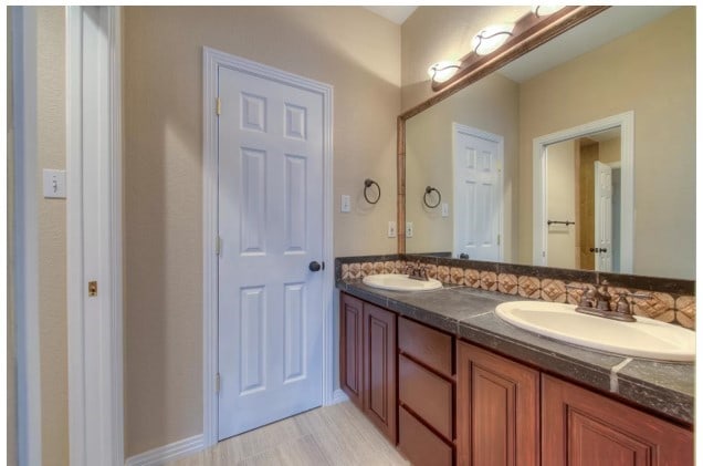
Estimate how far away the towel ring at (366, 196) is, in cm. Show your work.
Edge pixels: (371, 179), (371, 204)
Actual size ~ 17.4 cm
Size in pixels = 204 - 179 = 25 px
Focal length ~ 280 px
Depth = focal length * actual size / size in pixels = 280 * 17.4 / 25 = 194.9 cm
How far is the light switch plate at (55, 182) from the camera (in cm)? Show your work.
Edge pixels: (54, 169), (54, 199)
Actual size ~ 10.6 cm
Size in pixels = 199 - 169 = 30 px
Depth = focal length * actual size / size in pixels = 280 * 10.6 / 30 = 98.9 cm
